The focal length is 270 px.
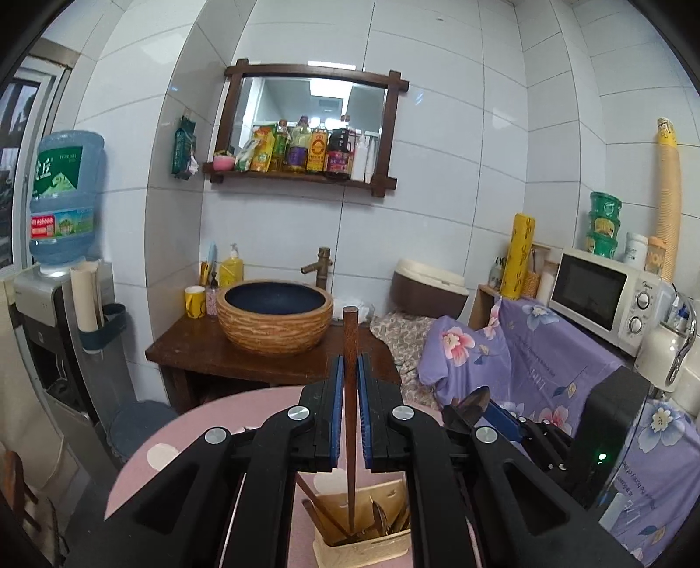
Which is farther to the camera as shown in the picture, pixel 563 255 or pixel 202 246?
pixel 202 246

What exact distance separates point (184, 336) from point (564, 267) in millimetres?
1376

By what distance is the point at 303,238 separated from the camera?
1.06 metres

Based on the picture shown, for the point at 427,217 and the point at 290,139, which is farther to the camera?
the point at 427,217

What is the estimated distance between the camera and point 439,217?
109.3 cm

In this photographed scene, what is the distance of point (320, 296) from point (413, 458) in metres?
0.90

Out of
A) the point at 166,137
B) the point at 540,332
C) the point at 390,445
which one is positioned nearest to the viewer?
the point at 390,445

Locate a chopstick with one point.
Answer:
[350, 393]

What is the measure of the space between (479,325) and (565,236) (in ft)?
1.94

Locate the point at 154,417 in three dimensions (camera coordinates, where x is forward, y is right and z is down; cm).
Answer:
(66.7, -67.8, 42.8)

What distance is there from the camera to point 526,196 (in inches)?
42.29

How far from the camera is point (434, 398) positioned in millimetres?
733

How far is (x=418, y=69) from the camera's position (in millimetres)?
868

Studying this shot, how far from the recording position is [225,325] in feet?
2.36

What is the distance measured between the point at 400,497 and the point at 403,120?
1.21 metres

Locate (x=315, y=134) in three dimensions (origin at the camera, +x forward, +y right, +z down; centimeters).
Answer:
(86.4, -13.1, -58.7)

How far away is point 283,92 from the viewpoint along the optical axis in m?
0.87

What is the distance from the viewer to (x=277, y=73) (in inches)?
31.54
